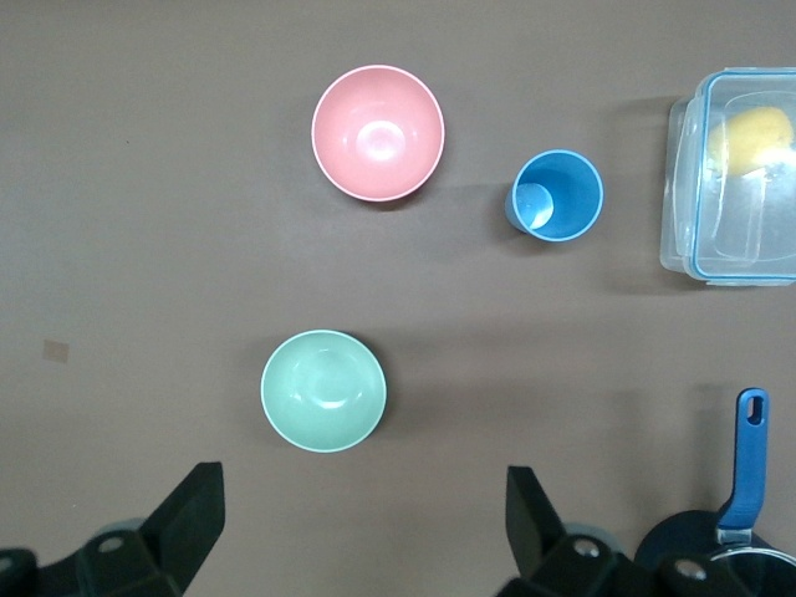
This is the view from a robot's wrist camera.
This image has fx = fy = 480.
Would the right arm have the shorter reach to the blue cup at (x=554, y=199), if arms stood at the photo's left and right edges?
yes
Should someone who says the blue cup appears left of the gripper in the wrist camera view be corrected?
yes
